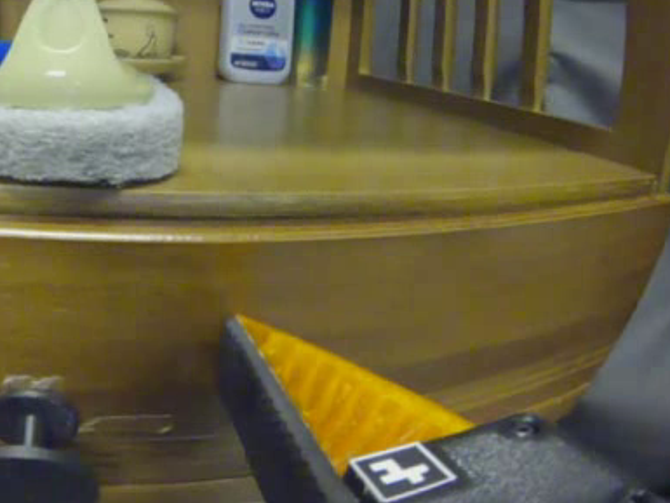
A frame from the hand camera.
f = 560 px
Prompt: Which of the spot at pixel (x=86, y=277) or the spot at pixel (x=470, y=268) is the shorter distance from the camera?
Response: the spot at pixel (x=86, y=277)

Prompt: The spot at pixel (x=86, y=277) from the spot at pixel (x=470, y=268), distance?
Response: 0.120 m

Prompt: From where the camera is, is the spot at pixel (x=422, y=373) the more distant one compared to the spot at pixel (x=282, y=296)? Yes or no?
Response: yes

